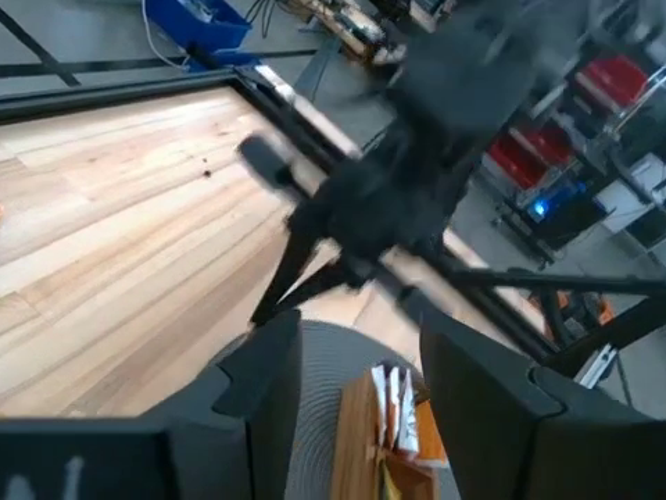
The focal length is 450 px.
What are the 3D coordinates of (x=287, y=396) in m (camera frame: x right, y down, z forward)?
(-0.009, 0.028, 0.085)

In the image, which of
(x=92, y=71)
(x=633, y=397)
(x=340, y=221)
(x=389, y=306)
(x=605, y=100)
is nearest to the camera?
(x=340, y=221)

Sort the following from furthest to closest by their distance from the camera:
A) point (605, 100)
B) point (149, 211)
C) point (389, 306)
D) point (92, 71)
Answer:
point (605, 100)
point (92, 71)
point (389, 306)
point (149, 211)

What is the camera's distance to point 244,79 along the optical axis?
0.76 m

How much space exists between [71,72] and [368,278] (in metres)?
2.11

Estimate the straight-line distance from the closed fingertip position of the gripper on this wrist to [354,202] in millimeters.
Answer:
185

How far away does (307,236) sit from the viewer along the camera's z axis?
295 mm

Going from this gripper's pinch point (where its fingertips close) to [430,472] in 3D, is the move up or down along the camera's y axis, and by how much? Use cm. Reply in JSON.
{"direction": "down", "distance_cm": 17.0}

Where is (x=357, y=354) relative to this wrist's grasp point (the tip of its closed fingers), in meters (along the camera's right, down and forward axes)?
(0.019, 0.096, 0.390)

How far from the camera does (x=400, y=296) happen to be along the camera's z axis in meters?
0.29

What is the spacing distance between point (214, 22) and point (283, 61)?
0.83 m

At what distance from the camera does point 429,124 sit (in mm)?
242

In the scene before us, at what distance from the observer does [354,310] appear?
554mm

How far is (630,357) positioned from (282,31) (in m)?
3.96

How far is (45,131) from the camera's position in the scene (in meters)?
0.44

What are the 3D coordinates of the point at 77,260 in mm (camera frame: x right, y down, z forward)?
(-215, 9, 370)

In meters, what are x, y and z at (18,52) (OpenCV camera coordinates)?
(-1.269, -0.798, 1.772)

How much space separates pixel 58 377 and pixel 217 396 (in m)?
0.30

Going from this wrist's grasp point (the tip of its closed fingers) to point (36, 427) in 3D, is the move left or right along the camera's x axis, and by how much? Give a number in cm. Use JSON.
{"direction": "left", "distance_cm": 3.1}

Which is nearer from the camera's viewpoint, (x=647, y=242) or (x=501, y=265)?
(x=501, y=265)

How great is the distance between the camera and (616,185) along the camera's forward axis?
3.75 m

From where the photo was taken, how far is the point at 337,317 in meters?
0.53

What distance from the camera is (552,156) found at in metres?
4.01

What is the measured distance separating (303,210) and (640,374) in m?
4.27

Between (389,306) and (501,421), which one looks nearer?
(501,421)

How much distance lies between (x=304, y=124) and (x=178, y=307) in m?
0.48
